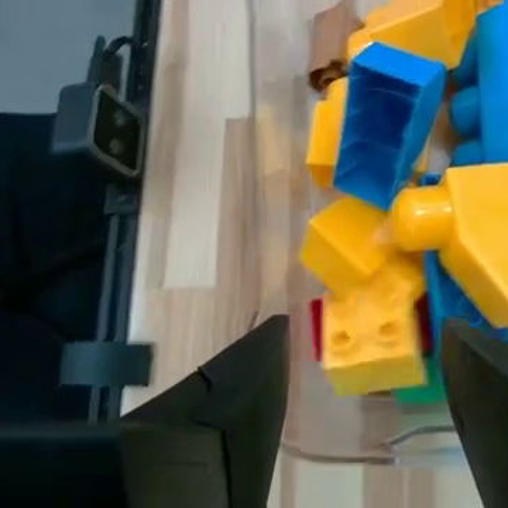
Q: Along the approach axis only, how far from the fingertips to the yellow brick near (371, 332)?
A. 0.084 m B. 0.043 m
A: A. 0.084 m
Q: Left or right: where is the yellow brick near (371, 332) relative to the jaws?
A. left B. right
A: B. right
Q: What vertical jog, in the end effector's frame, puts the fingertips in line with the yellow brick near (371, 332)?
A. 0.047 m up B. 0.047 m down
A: B. 0.047 m down
